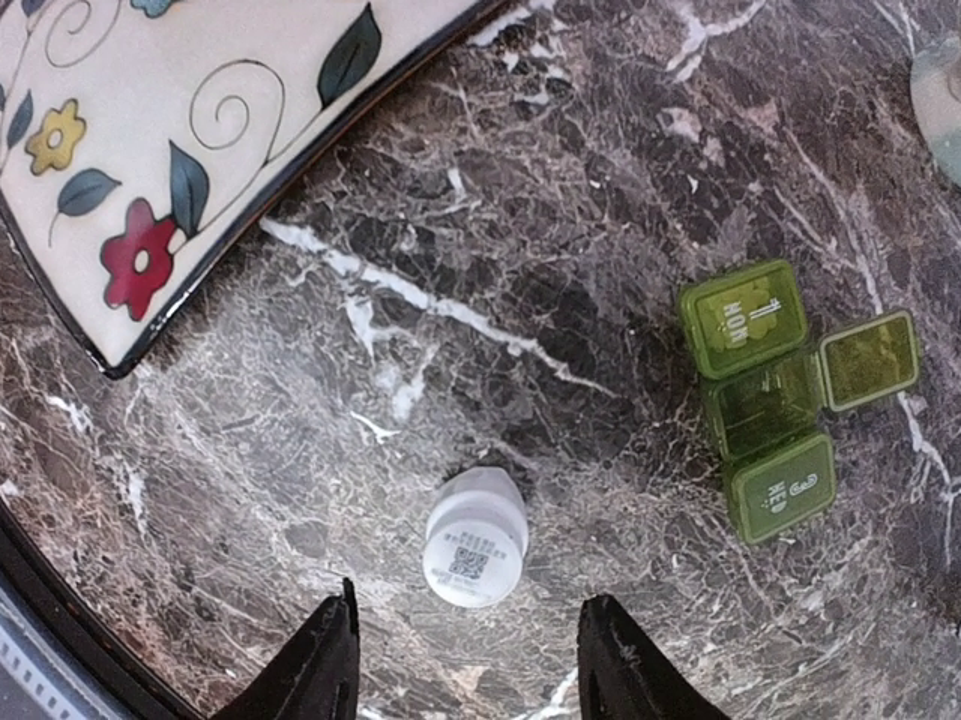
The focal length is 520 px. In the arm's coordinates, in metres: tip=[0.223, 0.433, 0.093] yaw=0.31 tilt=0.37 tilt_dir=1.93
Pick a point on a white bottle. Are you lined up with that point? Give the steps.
White bottle: at (478, 536)
Where the gripper would land: (470, 560)
Error right in the image ≈ 0.002 m
Error up in the image ≈ 0.007 m
Image right, in the arm's axes = (cos(yaw), sin(yaw)) = (cos(0.31), sin(0.31)) = (0.952, 0.305)
Image up, in the arm's axes = (-sin(yaw), cos(yaw)) = (-0.305, 0.952)
Move = error right * image right + error up * image up = 0.002 * (0.952, 0.305) + 0.007 * (-0.305, 0.952) = (0.000, 0.007) m
Goal = tip + move = (0.223, 0.433) + (0.000, 0.007) = (0.223, 0.440) m
Length of the move = sqrt(0.000^2 + 0.007^2) = 0.007 m
Lined up (within 0.02 m)? 0.007 < 0.02, so yes
